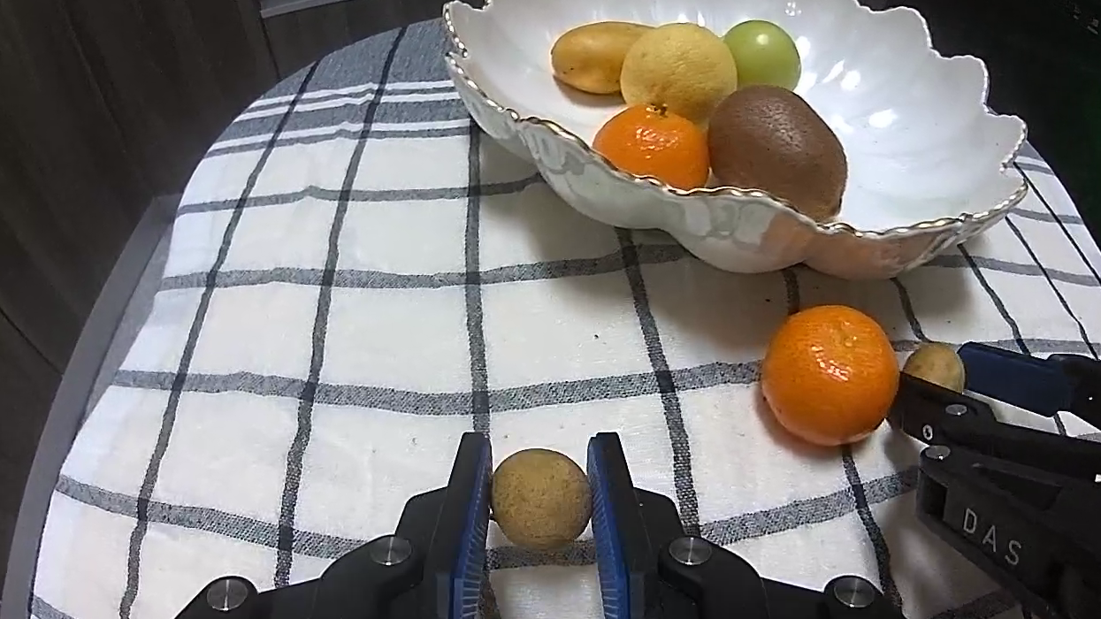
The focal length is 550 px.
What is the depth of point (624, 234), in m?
0.221
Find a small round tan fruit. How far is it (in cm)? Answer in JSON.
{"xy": [541, 500], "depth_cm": 10.2}
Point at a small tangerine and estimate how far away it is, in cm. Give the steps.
Position in the image: (653, 146)
Endpoints: (601, 127), (710, 160)
Apparent size = √((710 - 601)² + (160 - 127)²) = 114 px
Real size ≈ 4.4 cm
Distance = focal length × real size / apparent size = 550 × 4.4 / 114 = 21.2 cm
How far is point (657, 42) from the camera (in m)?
0.217
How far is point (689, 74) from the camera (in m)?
0.213
